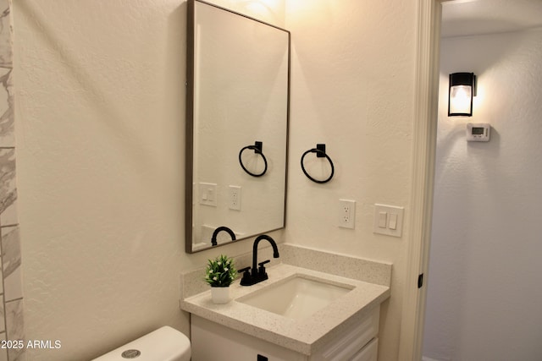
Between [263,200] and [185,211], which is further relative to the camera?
[263,200]

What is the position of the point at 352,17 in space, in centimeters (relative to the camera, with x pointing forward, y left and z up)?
(191, -36, 72)

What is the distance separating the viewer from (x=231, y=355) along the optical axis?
159 centimetres

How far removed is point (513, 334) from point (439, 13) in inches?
86.6

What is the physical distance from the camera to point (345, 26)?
1929mm

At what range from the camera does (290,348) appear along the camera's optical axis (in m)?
1.39

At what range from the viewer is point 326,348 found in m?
1.48

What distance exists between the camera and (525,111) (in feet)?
8.91

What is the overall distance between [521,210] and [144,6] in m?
2.52

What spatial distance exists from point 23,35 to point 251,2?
1.03 meters

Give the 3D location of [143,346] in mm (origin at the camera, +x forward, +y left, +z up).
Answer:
(1422, 417, -543)

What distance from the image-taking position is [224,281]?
1.63 meters

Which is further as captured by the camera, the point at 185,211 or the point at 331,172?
the point at 331,172

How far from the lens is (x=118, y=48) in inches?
55.5

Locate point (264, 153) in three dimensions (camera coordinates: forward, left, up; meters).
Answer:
(2.03, 0.03, 0.13)

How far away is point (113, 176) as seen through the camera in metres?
1.42

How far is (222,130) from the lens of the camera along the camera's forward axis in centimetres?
182

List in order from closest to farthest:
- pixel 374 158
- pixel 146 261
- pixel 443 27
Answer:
pixel 146 261
pixel 374 158
pixel 443 27

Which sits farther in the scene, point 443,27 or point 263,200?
point 443,27

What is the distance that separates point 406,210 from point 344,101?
0.55 m

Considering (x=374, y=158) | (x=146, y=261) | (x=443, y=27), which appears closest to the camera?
(x=146, y=261)

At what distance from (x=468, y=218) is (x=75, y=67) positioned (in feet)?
8.54

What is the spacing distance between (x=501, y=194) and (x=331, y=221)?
57.4 inches
